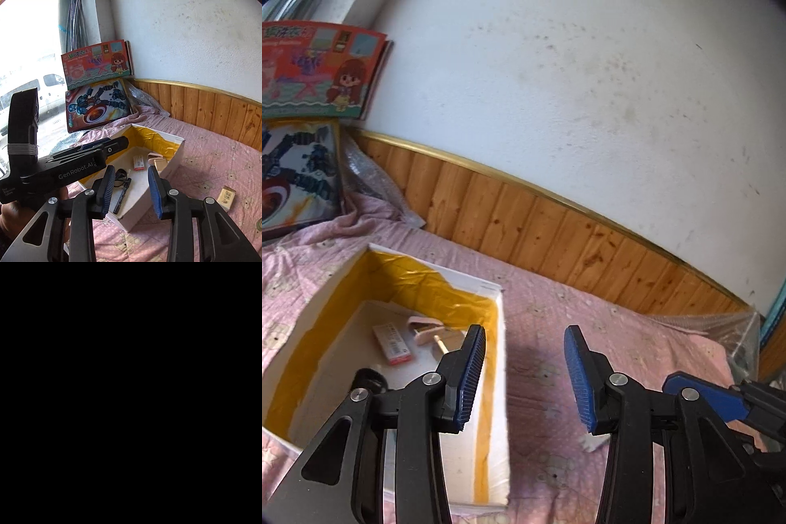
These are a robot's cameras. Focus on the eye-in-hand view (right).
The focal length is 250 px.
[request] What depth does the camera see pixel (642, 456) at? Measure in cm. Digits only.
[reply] 4.2
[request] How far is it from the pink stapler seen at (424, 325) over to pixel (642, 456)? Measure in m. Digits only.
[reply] 0.381
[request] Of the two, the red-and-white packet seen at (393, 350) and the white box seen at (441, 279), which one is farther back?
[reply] white box
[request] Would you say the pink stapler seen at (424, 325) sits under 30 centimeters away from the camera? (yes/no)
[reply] No
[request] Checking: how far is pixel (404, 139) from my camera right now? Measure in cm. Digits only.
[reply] 58.9
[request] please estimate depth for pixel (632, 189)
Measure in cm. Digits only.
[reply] 61.5
